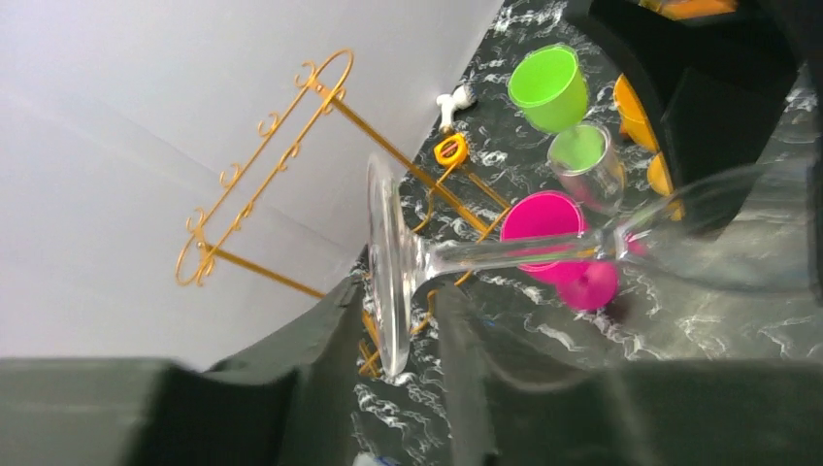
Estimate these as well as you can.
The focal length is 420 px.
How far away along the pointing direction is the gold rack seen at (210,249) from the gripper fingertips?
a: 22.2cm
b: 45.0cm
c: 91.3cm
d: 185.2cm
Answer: a
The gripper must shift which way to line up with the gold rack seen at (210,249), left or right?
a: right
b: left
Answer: b
